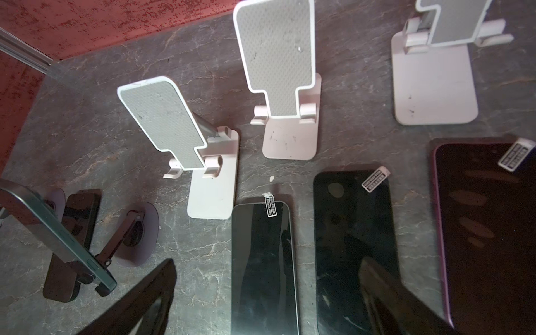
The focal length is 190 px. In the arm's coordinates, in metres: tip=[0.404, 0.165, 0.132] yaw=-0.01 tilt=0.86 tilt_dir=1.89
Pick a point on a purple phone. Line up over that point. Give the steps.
Purple phone: pixel (484, 197)
Going straight down, the gripper lands at: (302, 249)
Error right in the picture ~ 0.157 m
Error up in the picture ~ 0.041 m
Picture right, in the arm's axes = (cos(yaw), sin(yaw)) = (cos(-0.01), sin(-0.01)) = (1.000, -0.010)
Picture up, in the arm's axes = (-sin(yaw), cos(yaw)) = (0.010, 1.000)
Move = error right * picture right + error up * picture up = 0.157 * (1.000, -0.010) + 0.041 * (0.010, 1.000) = (0.157, 0.039) m
New position = tip + move = (0.404, 0.165) + (0.157, 0.039) = (0.561, 0.204) m
Length of the move = sqrt(0.157**2 + 0.039**2) = 0.162 m
Already lined up (within 0.02 m)? 0.162 >= 0.02, so no
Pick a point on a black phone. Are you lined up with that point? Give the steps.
Black phone: pixel (354, 227)
Going straight down, the gripper lands at: (302, 249)
Error right in the picture ~ 0.053 m
Error up in the picture ~ 0.021 m
Picture right, in the arm's axes = (cos(yaw), sin(yaw)) = (cos(-0.01), sin(-0.01)) = (1.000, -0.010)
Picture up, in the arm's axes = (-sin(yaw), cos(yaw)) = (0.010, 1.000)
Move = error right * picture right + error up * picture up = 0.053 * (1.000, -0.010) + 0.021 * (0.010, 1.000) = (0.053, 0.020) m
New position = tip + move = (0.404, 0.165) + (0.053, 0.020) = (0.457, 0.185) m
Length of the move = sqrt(0.053**2 + 0.020**2) = 0.057 m
Lined up (within 0.02 m)? 0.057 >= 0.02, so no
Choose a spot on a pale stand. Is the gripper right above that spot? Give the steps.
Pale stand: pixel (201, 145)
Going straight down, the gripper lands at: (302, 249)
Error right in the picture ~ -0.081 m
Error up in the picture ~ 0.094 m
Picture right, in the arm's axes = (cos(yaw), sin(yaw)) = (cos(-0.01), sin(-0.01)) = (1.000, -0.010)
Picture up, in the arm's axes = (-sin(yaw), cos(yaw)) = (0.010, 1.000)
Move = error right * picture right + error up * picture up = -0.081 * (1.000, -0.010) + 0.094 * (0.010, 1.000) = (-0.080, 0.095) m
New position = tip + move = (0.404, 0.165) + (-0.080, 0.095) = (0.324, 0.260) m
Length of the move = sqrt((-0.080)**2 + 0.095**2) = 0.124 m
Lined up (within 0.02 m)? 0.124 >= 0.02, so no
